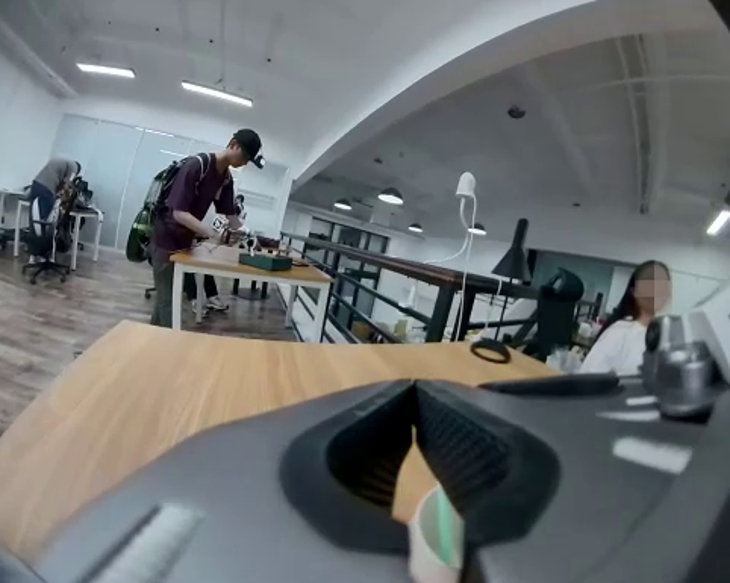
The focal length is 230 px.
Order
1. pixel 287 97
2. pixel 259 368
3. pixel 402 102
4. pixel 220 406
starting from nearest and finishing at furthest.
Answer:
pixel 220 406, pixel 259 368, pixel 402 102, pixel 287 97

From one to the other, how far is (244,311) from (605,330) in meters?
2.96

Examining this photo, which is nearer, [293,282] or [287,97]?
[293,282]

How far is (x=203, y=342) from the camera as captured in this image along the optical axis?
0.43 m

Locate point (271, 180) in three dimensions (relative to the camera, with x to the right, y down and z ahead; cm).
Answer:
(-184.0, -205.7, 402.4)

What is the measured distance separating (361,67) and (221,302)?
10.895ft

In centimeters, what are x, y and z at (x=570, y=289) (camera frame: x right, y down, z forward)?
(105.1, 1.9, 90.5)

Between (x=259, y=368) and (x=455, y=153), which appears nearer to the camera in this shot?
(x=259, y=368)

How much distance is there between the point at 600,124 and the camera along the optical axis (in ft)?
4.88

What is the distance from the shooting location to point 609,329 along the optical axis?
22.93 inches

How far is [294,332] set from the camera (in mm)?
2295

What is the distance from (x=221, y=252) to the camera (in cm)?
153.8

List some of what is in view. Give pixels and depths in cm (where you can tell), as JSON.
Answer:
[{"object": "cup", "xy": [438, 545]}, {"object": "desk", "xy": [237, 270], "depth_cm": 119.0}]

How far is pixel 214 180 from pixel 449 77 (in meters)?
1.54

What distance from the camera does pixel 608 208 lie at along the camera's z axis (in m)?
2.88

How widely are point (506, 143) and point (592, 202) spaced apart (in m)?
2.56

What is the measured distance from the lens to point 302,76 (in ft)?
8.52

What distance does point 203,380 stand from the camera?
1.085 ft
